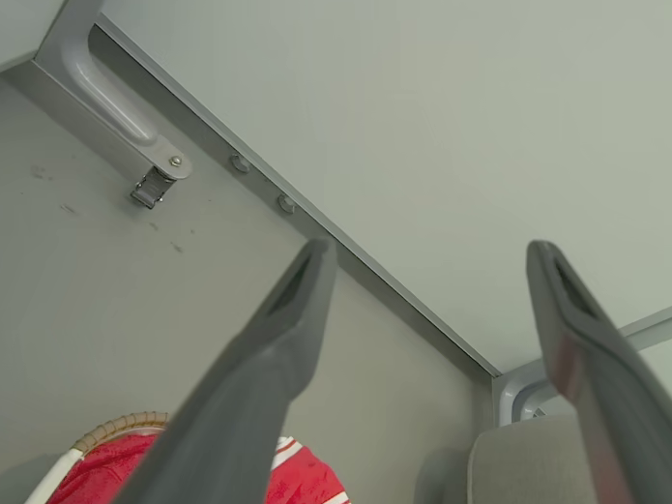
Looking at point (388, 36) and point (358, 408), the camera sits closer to point (388, 36).
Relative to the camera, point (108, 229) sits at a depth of 0.637 metres.
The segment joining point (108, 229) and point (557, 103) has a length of 0.609 metres.
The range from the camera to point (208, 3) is 0.628 metres.
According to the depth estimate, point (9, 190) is 0.578 metres from the camera.
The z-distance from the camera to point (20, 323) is 0.526 metres.
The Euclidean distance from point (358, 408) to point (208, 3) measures 0.628 metres.
